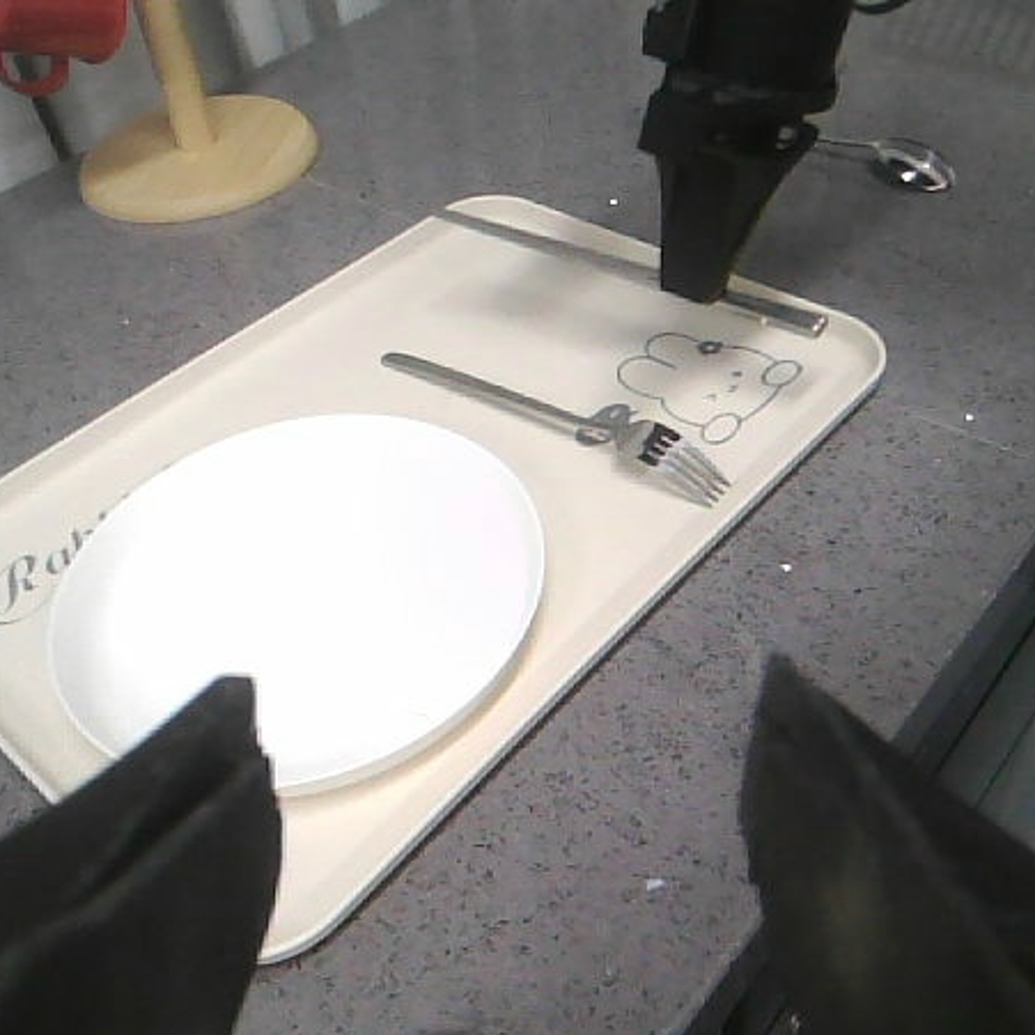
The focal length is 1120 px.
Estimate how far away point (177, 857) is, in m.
0.085
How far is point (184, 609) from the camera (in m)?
0.437
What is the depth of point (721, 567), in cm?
42.8
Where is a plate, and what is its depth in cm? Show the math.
Location: (347, 561)
Endpoints: (53, 604), (535, 604)
Span in the image = 535 - 53 = 482 px
True span ≈ 18.2 cm
Distance from the camera = focal length · true span / span in the image = 1120 · 18.2 / 482 = 42.3 cm
